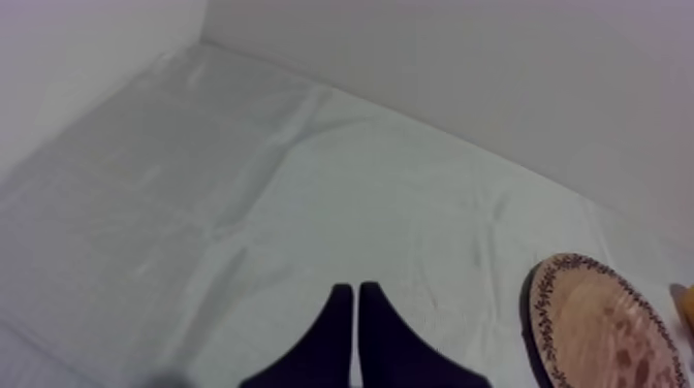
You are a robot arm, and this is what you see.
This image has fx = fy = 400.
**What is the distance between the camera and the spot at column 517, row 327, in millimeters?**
348 mm

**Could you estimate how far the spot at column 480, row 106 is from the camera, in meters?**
0.557 m

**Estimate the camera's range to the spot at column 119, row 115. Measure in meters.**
0.419 m

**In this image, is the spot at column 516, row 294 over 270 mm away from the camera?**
Yes

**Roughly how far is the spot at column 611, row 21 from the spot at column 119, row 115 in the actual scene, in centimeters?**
65.4 cm

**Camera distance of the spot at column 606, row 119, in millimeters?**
506 mm

